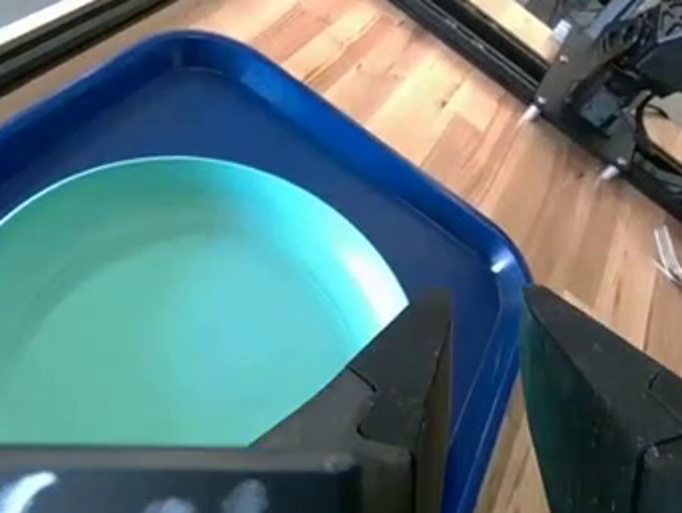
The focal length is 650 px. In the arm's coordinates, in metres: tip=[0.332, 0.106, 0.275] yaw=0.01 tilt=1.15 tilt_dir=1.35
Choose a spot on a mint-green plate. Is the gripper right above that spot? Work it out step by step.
Mint-green plate: at (174, 292)
Where the gripper would land: below the image
Offset right in the image ≈ -0.045 m
Offset up in the image ≈ 0.160 m
Image right, in the arm's axes = (cos(yaw), sin(yaw)) = (cos(0.01), sin(0.01)) = (1.000, 0.010)
Image up, in the arm's axes = (-sin(yaw), cos(yaw)) = (-0.010, 1.000)
Move = offset right × image right + offset up × image up = -0.045 × (1.000, 0.010) + 0.160 × (-0.010, 1.000) = (-0.047, 0.160) m
Target = tip + move = (0.332, 0.106) + (-0.047, 0.160) = (0.285, 0.266) m
Length of the move = √((-0.047)² + 0.160²) = 0.167 m
Lined up (within 0.02 m)? 0.167 ≥ 0.02, so no
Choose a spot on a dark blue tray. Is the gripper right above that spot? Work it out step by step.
Dark blue tray: at (192, 96)
Where the gripper would land: below the image
Offset right in the image ≈ -0.078 m
Offset up in the image ≈ 0.330 m
Image right, in the arm's axes = (cos(yaw), sin(yaw)) = (cos(0.01), sin(0.01)) = (1.000, 0.010)
Image up, in the arm's axes = (-sin(yaw), cos(yaw)) = (-0.010, 1.000)
Move = offset right × image right + offset up × image up = -0.078 × (1.000, 0.010) + 0.330 × (-0.010, 1.000) = (-0.081, 0.329) m
Target = tip + move = (0.332, 0.106) + (-0.081, 0.329) = (0.251, 0.435) m
Length of the move = √((-0.081)² + 0.329²) = 0.339 m
Lined up (within 0.02 m)? 0.339 ≥ 0.02, so no
